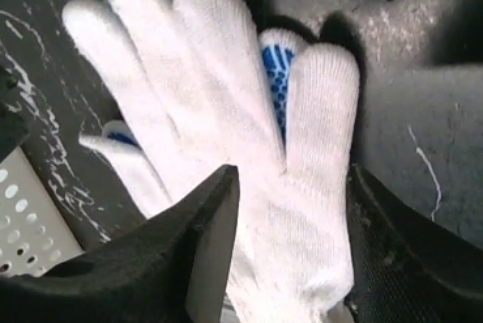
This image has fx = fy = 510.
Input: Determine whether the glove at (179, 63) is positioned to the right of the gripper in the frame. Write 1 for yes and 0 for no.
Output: 0
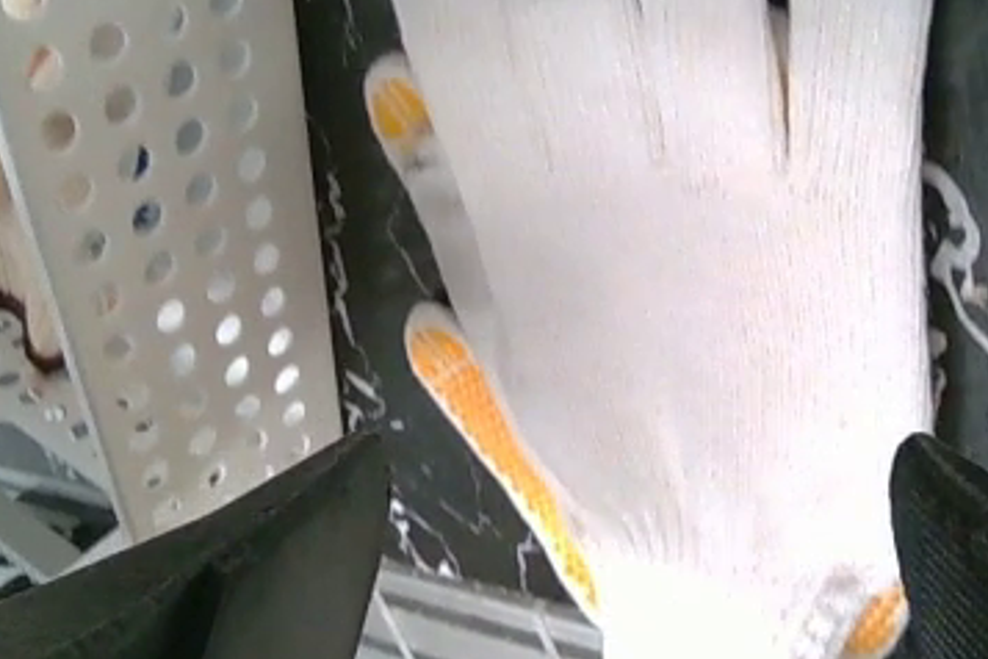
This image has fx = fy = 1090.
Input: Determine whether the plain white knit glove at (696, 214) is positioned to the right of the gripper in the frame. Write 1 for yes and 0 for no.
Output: 1
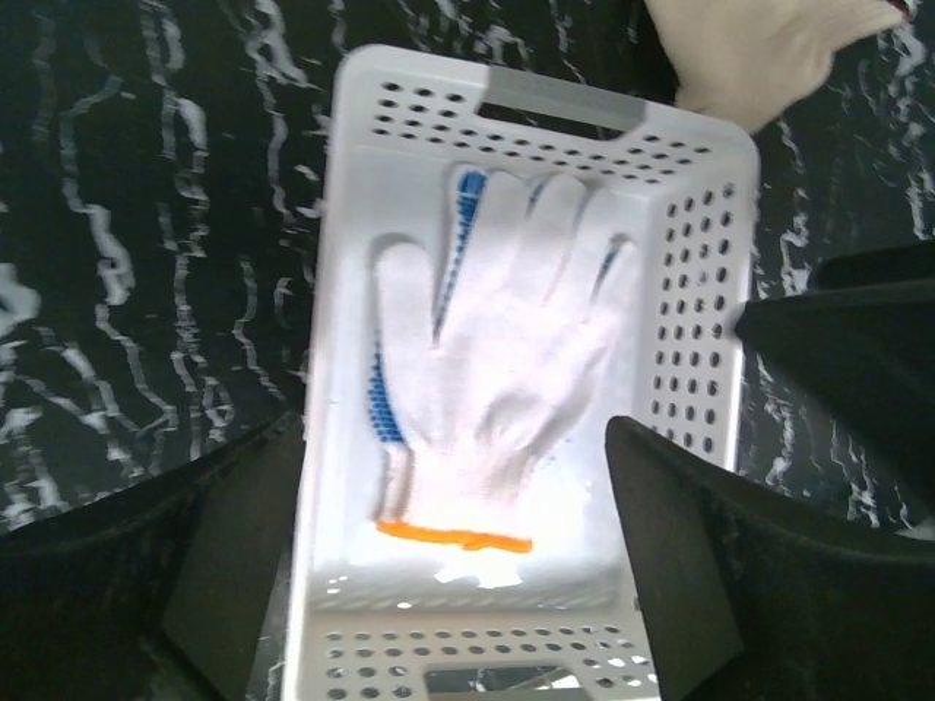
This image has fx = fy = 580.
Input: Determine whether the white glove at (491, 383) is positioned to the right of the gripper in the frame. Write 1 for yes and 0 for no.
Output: 1
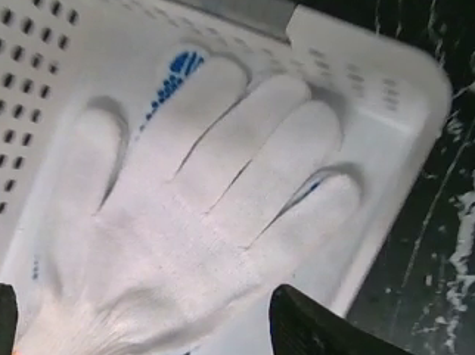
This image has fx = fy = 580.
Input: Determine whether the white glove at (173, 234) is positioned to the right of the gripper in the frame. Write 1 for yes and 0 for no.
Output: 1
